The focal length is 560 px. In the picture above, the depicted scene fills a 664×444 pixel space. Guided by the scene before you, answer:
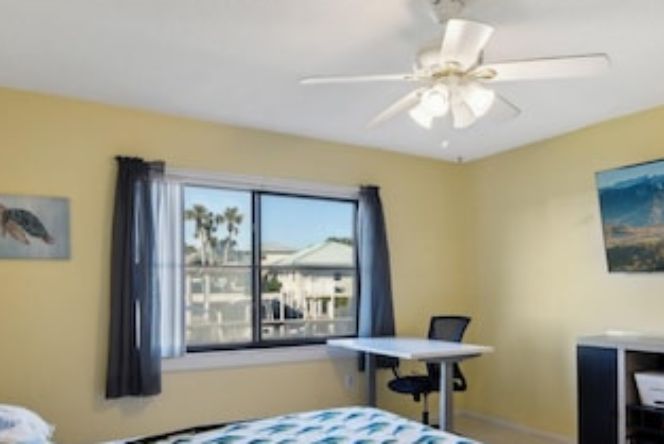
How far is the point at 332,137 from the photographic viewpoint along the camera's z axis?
4.77 m

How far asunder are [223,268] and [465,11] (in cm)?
267

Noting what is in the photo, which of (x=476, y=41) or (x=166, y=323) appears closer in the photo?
(x=476, y=41)

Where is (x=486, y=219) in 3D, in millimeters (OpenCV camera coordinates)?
(1496, 11, 5300)

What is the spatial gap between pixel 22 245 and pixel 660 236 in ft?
13.7

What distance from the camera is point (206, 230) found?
4431 millimetres

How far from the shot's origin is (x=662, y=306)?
3745mm

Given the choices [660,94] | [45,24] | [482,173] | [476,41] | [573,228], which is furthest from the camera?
[482,173]

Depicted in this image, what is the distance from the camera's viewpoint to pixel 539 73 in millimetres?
2528

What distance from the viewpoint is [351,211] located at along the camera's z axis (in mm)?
5076

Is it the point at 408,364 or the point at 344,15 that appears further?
the point at 408,364

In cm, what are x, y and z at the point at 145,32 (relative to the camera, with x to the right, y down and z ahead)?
(-90, -89, 296)

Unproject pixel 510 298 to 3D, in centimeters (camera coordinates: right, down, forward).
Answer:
(165, 72, 497)

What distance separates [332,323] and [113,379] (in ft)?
6.19

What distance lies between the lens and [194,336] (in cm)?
425

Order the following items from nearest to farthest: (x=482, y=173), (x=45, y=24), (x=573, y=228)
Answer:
(x=45, y=24) < (x=573, y=228) < (x=482, y=173)

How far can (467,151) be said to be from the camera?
17.1 ft

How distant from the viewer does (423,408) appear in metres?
4.63

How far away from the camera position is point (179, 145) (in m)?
4.25

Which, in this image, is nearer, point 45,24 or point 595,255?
point 45,24

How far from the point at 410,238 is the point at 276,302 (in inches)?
56.6

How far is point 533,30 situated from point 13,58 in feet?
9.02

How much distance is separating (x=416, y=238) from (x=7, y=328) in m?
3.36
